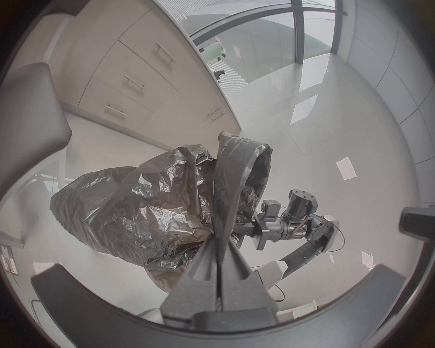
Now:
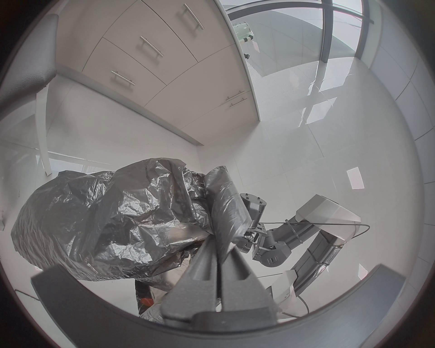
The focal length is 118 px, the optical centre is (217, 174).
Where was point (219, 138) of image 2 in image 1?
[207, 149]
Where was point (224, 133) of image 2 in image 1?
[210, 144]
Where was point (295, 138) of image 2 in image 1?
[274, 142]
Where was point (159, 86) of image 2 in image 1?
[147, 114]
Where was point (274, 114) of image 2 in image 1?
[253, 122]
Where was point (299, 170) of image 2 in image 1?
[281, 171]
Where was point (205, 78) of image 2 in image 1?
[185, 102]
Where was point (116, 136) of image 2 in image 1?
[115, 160]
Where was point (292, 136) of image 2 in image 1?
[272, 141]
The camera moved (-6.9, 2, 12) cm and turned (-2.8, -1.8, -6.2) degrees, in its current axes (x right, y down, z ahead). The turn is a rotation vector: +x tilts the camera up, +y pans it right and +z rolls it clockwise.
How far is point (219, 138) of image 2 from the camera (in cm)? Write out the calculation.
Match in image 1: (207, 149)
Lens distortion: small
With the camera's turn undone = (207, 149) rotated by (2.8, 1.8, 6.2) degrees = (214, 142)
Disparity in x = 214 - 219 = -5 px, too small to triangulate
Depth by eye ~ 126.5 cm
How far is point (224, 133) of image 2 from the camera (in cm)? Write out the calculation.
Match in image 1: (210, 144)
Lens distortion: small
With the camera's turn undone = (210, 144) rotated by (2.8, 1.8, 6.2) degrees = (217, 137)
Disparity in x = 217 - 224 = -7 px, too small to triangulate
Depth by eye ~ 120.4 cm
